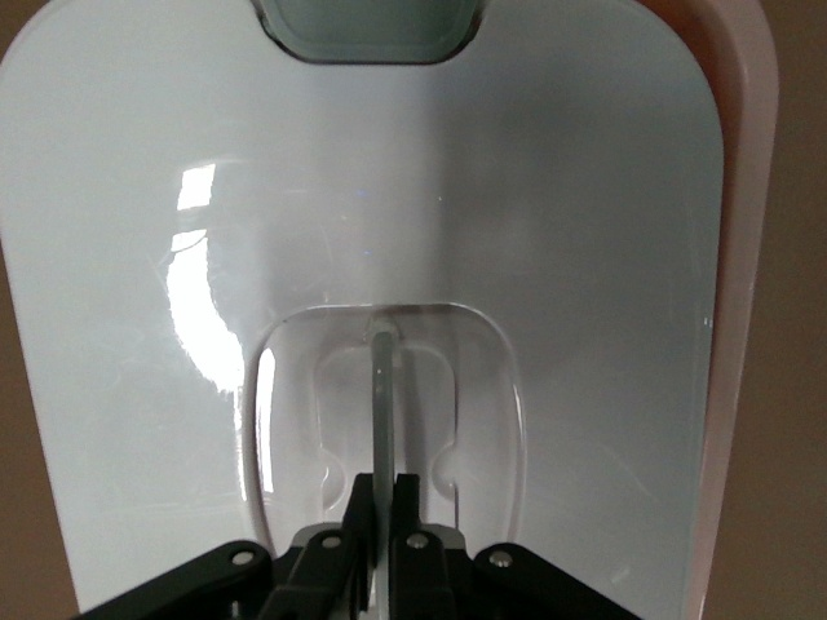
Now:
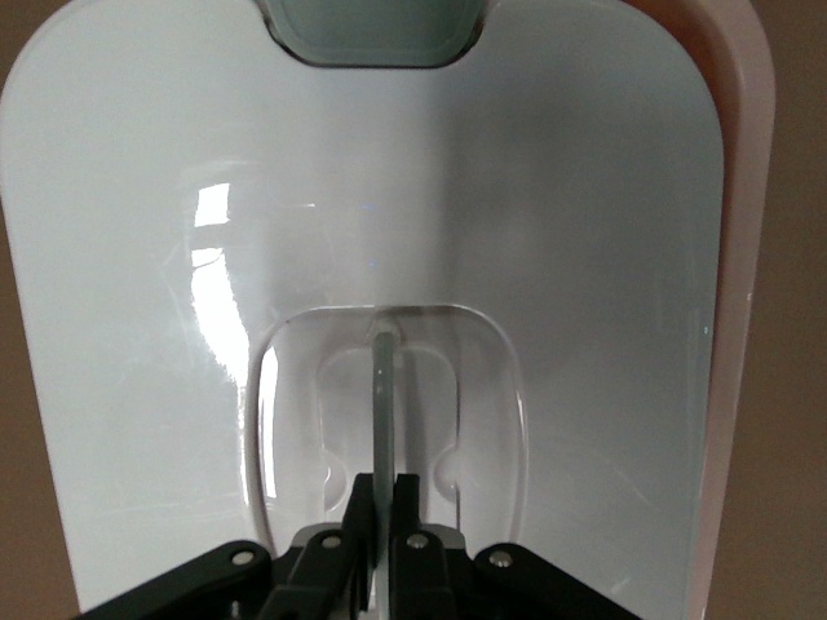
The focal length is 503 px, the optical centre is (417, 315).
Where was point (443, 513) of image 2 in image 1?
[442, 512]
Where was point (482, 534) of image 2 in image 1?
[481, 533]
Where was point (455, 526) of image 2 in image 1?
[454, 525]
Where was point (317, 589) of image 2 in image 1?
on the gripper
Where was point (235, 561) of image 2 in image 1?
on the gripper
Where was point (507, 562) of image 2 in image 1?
on the gripper
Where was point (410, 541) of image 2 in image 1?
on the gripper
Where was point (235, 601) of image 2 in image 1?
on the gripper
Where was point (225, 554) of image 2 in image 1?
on the gripper
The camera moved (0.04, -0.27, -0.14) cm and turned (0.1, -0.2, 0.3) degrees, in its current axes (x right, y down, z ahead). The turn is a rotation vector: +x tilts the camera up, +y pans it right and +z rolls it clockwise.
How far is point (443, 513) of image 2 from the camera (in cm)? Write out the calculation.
Match in image 1: (442, 512)
Lens distortion: small
Without the rotation = (442, 512) rotated by (-0.1, 0.2, -0.3) degrees = (445, 513)
Shift in x = 445 - 443 = 2 px, too small to triangulate
Estimated depth ~ 20.3 cm
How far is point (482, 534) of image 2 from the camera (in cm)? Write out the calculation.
Match in image 1: (481, 533)
Lens distortion: small
Without the rotation = (481, 533) rotated by (-0.1, 0.2, -0.3) degrees = (484, 534)
Shift in x = 484 - 482 = 2 px, too small to triangulate
Estimated depth ~ 20.4 cm
